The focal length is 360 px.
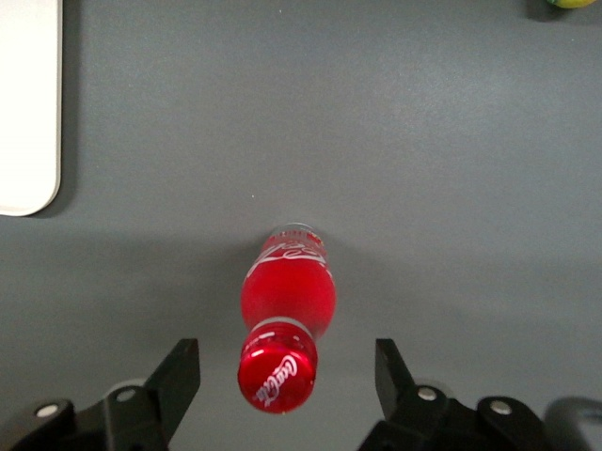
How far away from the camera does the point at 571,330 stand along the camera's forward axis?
0.319m

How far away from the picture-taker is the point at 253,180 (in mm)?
293

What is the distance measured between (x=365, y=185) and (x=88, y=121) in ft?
0.740

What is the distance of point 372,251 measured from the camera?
0.997 ft

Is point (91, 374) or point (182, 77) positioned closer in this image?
point (182, 77)

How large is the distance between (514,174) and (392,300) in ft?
0.475

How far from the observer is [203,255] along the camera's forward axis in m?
0.301

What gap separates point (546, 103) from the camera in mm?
288

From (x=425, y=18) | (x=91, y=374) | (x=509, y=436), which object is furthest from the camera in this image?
(x=91, y=374)

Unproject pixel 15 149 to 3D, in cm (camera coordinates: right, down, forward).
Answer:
(-22.9, -6.0, 28.4)

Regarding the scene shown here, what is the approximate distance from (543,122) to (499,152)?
42 millimetres

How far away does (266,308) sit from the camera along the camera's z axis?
15.8 cm

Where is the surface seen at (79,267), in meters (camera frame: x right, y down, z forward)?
(-0.189, 0.035, 0.301)

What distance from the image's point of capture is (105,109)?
28.2 cm

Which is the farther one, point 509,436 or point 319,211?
point 319,211

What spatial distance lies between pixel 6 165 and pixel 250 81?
0.206 metres

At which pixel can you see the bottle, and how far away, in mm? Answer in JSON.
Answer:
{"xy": [287, 292], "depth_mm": 165}

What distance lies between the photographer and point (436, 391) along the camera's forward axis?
0.099 metres
